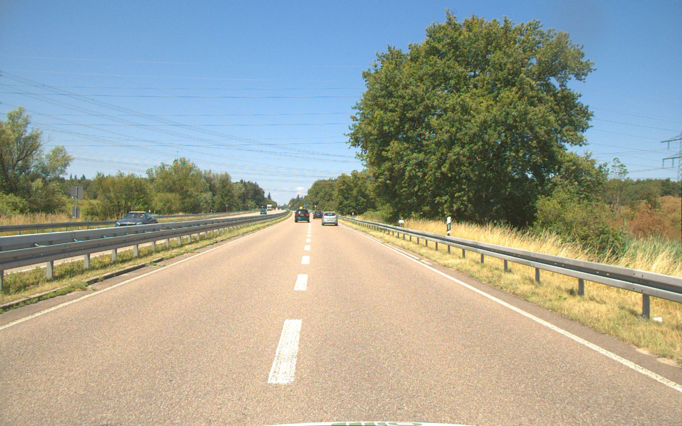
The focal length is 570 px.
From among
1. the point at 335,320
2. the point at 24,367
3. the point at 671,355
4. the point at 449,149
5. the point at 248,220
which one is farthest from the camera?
the point at 248,220

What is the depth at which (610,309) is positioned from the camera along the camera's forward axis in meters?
8.56

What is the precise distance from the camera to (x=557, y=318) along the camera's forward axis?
842 cm

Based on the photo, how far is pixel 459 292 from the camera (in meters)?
11.1

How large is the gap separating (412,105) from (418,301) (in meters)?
31.7

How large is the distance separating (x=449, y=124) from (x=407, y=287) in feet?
89.9

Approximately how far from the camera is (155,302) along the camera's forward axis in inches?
383

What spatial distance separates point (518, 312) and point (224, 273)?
306 inches

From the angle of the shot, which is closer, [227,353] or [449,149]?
[227,353]

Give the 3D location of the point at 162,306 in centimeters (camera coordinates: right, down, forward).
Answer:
(-298, 150, 926)

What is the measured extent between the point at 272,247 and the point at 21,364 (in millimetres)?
18576

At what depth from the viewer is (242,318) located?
8.15 m

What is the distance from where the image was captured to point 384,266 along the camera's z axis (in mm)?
16382

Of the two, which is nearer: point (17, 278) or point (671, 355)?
point (671, 355)

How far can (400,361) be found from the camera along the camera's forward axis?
234 inches

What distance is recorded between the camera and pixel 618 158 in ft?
173

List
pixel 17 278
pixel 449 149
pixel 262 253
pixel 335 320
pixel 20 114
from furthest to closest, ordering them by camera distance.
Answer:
1. pixel 20 114
2. pixel 449 149
3. pixel 262 253
4. pixel 17 278
5. pixel 335 320

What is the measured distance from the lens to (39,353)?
20.2ft

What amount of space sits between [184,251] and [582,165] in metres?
26.9

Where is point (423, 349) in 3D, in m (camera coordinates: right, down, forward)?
(0.87, 1.51, 6.49)

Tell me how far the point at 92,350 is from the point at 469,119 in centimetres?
3376

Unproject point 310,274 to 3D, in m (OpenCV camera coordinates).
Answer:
(-0.89, 1.53, 14.18)

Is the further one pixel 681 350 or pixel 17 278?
pixel 17 278
